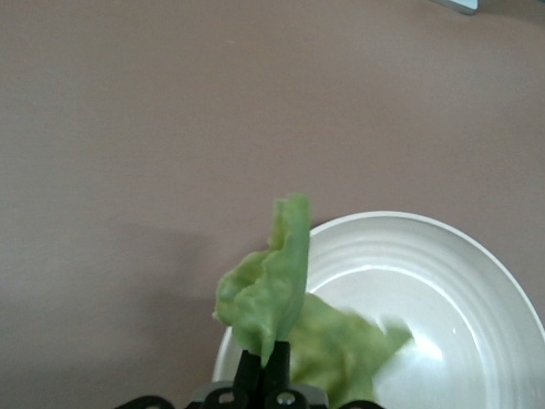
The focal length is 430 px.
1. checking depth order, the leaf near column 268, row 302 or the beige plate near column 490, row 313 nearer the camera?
The leaf.
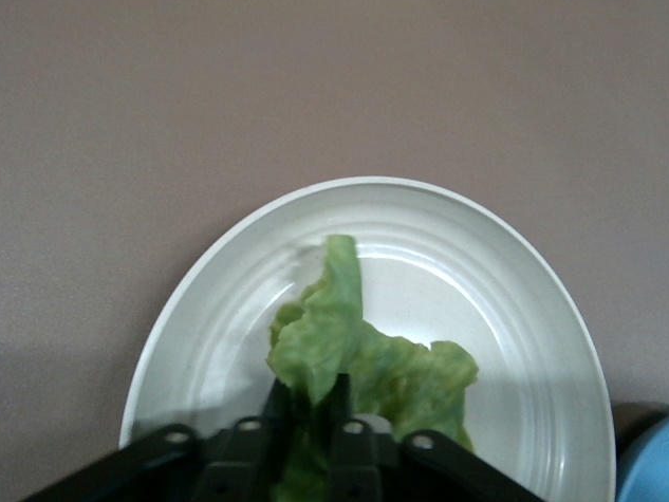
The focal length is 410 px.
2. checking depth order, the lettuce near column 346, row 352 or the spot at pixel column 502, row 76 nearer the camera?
The lettuce near column 346, row 352.
